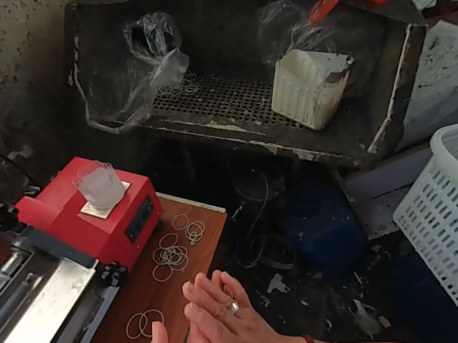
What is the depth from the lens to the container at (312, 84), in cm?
78.3
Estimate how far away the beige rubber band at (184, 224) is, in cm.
71.0
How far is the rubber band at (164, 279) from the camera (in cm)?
62.9
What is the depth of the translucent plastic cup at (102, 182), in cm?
53.0
